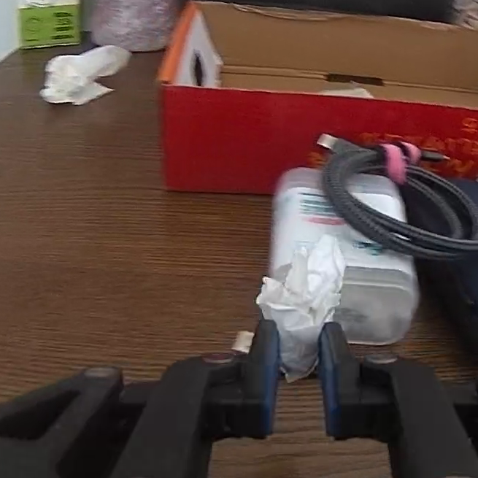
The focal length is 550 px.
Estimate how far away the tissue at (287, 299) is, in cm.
15.2
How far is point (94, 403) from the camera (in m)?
0.077
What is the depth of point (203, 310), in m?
0.253
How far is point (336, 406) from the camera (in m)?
0.092
